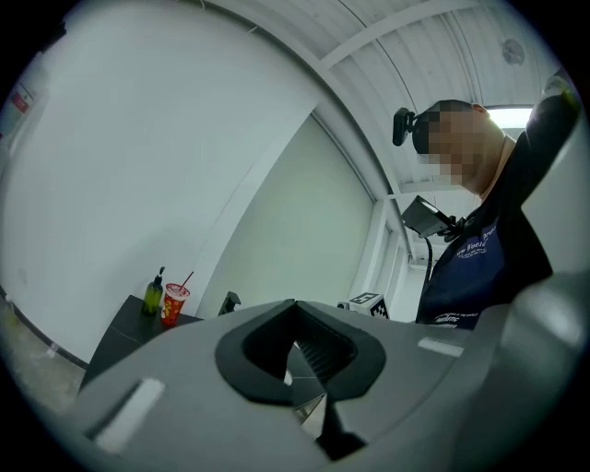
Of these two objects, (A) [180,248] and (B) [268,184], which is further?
(B) [268,184]

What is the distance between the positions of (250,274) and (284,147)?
0.803m

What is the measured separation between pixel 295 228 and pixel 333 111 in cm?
115.3

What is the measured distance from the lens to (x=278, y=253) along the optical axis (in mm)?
923

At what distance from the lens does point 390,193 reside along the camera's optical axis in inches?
70.96

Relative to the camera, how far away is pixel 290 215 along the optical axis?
0.974m

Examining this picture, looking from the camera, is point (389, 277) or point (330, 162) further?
point (389, 277)

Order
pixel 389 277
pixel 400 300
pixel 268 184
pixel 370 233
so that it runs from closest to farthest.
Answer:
pixel 268 184 < pixel 370 233 < pixel 389 277 < pixel 400 300

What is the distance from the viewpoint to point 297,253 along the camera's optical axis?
1.021m

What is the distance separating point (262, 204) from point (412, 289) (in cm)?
441.2

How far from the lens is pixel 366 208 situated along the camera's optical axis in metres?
1.746

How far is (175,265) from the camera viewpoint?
478mm

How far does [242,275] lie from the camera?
2.528 ft

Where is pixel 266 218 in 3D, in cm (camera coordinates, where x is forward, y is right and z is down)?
(86.1, -16.3, -8.7)

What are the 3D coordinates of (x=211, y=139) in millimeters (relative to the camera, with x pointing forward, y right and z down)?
(531, -384, -437)

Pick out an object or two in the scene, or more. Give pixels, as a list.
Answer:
- counter [120,333]

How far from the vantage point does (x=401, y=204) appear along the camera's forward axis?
6.055 feet

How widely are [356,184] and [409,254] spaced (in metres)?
3.263
